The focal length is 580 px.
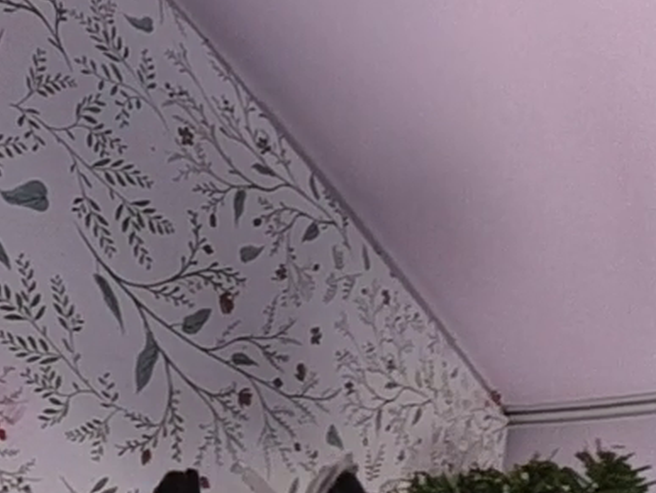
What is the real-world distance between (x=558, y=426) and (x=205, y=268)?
2.696 ft

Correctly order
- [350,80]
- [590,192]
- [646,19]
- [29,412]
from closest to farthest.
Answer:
[29,412], [646,19], [350,80], [590,192]

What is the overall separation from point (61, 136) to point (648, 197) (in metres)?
0.523

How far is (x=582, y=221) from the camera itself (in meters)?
0.571

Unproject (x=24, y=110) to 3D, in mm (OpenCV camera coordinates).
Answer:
(-177, -78, 299)

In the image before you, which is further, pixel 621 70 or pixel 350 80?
pixel 350 80

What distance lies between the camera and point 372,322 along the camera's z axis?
23.84 inches

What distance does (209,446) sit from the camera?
0.388 m

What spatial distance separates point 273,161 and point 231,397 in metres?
0.205

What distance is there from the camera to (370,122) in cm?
52.3

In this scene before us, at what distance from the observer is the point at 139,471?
1.095 ft

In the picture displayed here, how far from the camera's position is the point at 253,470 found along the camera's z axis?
0.422m

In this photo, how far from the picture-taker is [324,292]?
53.6 cm

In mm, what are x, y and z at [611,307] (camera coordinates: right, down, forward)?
(368, 83, 692)

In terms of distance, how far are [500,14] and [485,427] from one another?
0.666m

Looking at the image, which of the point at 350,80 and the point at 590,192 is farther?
the point at 590,192

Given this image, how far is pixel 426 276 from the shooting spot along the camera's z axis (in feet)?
2.347

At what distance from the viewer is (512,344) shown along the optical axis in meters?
0.823

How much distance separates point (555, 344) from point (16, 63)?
0.763 m

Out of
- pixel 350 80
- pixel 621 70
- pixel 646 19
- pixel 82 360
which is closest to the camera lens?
pixel 82 360

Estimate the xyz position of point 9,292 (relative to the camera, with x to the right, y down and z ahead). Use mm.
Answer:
(-171, 27, 279)

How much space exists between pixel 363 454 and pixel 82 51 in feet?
1.465

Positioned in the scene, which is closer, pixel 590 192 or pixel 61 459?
pixel 61 459
